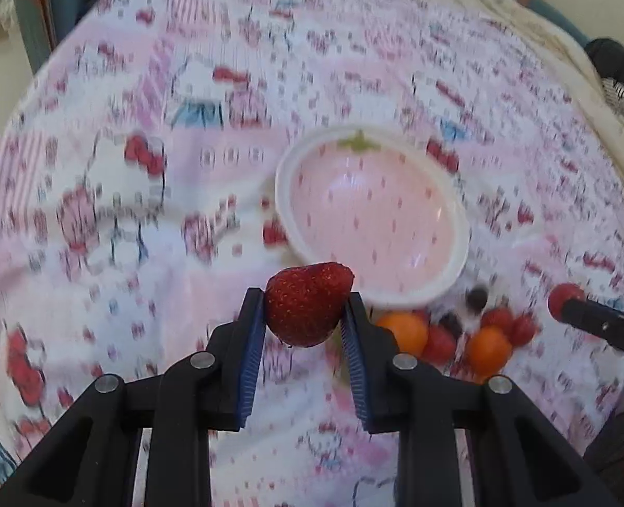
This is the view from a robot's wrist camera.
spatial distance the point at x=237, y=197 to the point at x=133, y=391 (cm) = 21.7
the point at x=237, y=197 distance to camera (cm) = 26.7
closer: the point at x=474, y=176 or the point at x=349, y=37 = point at x=474, y=176
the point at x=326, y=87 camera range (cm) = 35.5
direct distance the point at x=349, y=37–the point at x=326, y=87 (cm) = 16.7
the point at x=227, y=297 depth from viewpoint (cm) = 22.2
